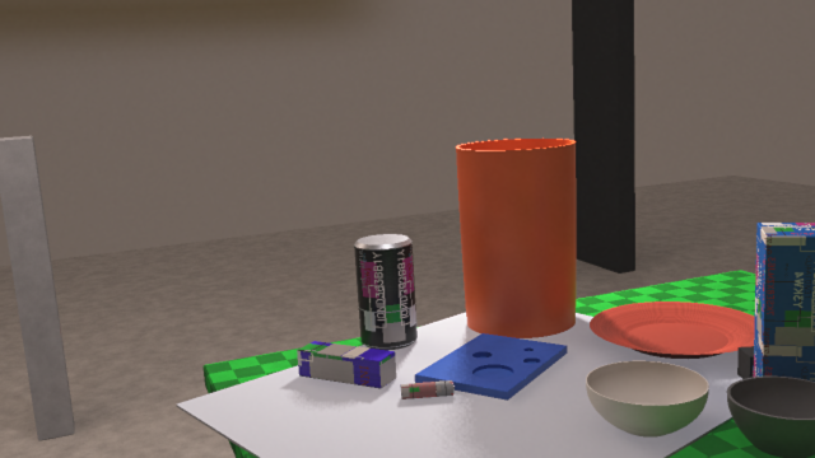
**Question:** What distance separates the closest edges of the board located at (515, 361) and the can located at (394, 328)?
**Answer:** About 6.3 centimetres

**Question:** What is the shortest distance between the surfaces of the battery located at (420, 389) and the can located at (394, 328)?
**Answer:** About 13.2 centimetres

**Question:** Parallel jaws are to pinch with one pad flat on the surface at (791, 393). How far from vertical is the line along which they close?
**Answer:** About 74 degrees

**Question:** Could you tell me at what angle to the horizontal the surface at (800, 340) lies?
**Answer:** About 90 degrees

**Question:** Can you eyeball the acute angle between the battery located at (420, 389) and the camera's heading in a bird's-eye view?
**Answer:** About 87 degrees

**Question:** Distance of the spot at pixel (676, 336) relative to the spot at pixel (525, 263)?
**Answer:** About 18.3 centimetres

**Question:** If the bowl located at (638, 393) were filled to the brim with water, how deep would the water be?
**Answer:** About 3.2 centimetres

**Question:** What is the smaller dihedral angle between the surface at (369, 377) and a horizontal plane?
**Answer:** About 90 degrees

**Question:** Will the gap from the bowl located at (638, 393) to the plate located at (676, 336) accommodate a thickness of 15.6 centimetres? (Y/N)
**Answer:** N

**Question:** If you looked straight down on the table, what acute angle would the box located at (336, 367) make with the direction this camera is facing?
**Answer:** About 61 degrees

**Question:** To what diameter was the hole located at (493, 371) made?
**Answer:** About 4.1 centimetres

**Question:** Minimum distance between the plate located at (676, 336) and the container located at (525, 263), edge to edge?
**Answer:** About 2.8 centimetres

